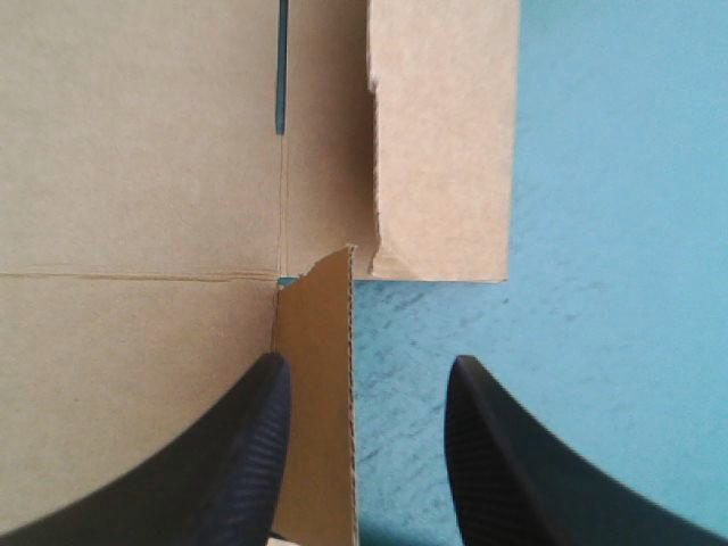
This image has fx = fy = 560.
<question>how to center the jaws on the box located at (160, 207)? left or right, up or down, how much
Report lengths in inches.</question>
<answer>left 3.3 and up 0.3</answer>
<question>how far forward must the claw go to be level with the box located at (160, 207)
Report lengths in inches. Leave out the unit.</question>
<answer>4.6</answer>
